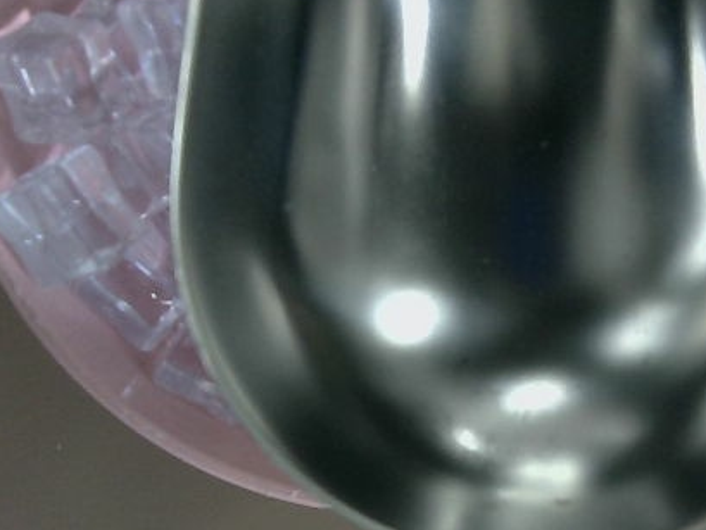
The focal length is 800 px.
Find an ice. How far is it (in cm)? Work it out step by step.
Position in the image: (66, 221)
Endpoints: (16, 254), (117, 188)
Span in pixels = √((117 − 16)² + (254 − 188)²) = 121 px
Real span ≈ 2.8 cm
Distance = focal length × real span ÷ span in pixels = 800 × 2.8 ÷ 121 = 18.5 cm
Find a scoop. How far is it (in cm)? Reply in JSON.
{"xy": [546, 235], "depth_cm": 11.8}
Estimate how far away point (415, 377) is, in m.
0.117
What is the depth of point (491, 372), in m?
0.117
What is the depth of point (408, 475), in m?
0.114
